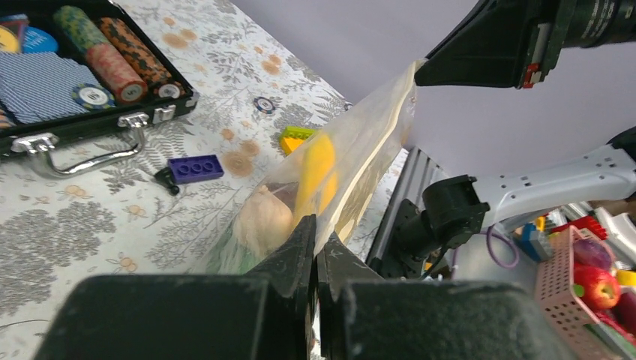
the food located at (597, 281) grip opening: 6.9 centimeters
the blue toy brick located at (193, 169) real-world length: 6.1 centimeters
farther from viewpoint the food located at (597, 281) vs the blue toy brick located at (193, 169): The food
